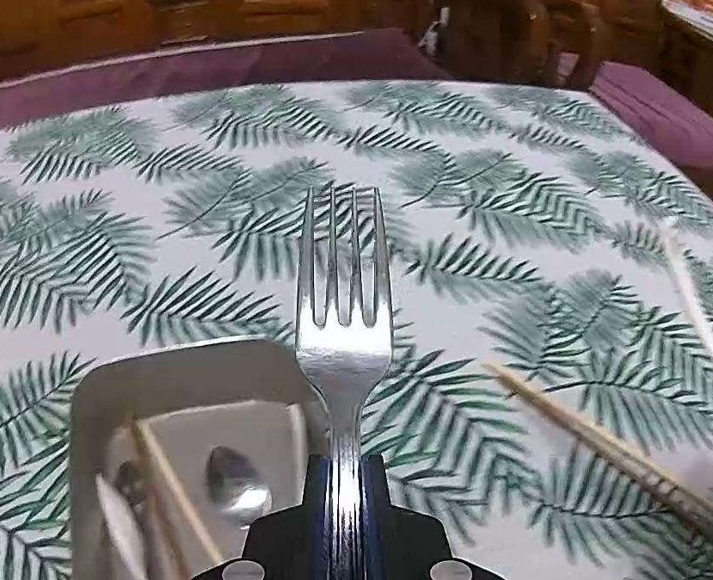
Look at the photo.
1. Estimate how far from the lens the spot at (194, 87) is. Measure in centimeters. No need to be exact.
92
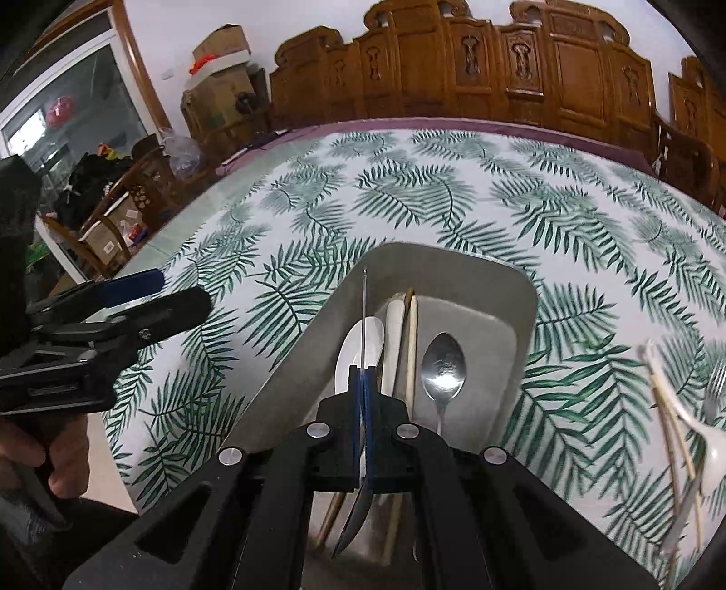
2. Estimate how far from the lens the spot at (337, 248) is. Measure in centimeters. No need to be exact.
30
